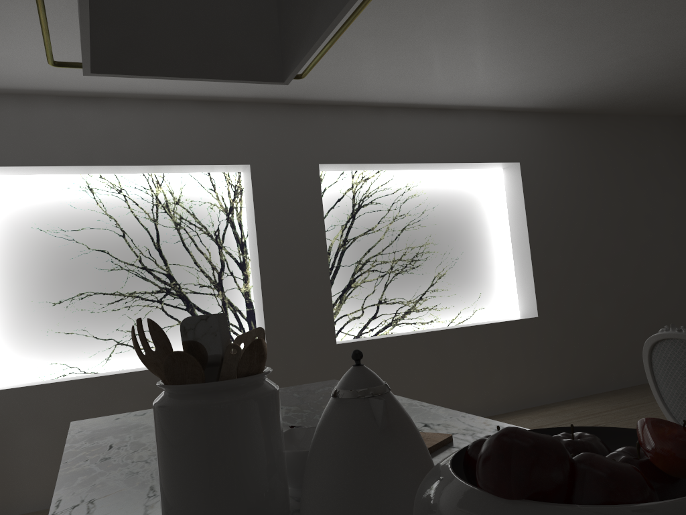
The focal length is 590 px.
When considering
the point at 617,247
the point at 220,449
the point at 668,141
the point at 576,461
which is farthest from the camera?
the point at 668,141

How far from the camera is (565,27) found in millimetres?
3309

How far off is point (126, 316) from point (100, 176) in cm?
96

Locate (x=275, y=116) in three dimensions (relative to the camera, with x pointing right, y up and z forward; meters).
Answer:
(-0.46, 0.97, 4.07)

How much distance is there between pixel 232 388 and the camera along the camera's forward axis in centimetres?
77

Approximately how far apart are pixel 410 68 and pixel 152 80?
155cm

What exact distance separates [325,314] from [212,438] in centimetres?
334

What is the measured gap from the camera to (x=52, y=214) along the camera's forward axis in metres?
3.86

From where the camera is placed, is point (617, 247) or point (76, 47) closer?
point (76, 47)

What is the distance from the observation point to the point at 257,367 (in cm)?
79

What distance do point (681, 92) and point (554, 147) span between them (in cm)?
106

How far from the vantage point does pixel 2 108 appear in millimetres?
3437

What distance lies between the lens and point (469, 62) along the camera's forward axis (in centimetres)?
368

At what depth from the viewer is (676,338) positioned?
72.6 inches

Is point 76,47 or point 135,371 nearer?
point 76,47

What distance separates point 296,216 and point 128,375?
147 cm

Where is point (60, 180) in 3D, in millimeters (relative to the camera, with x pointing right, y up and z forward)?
(-1851, 503, 3893)

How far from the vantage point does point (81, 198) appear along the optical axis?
3.93m

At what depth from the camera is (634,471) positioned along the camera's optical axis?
0.40 m

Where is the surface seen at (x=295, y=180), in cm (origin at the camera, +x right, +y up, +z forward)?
(-33, 53, 409)

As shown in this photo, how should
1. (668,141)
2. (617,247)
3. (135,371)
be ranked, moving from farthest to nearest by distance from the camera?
(668,141) > (617,247) > (135,371)

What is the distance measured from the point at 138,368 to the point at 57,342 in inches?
21.8

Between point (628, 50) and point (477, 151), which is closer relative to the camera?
point (628, 50)
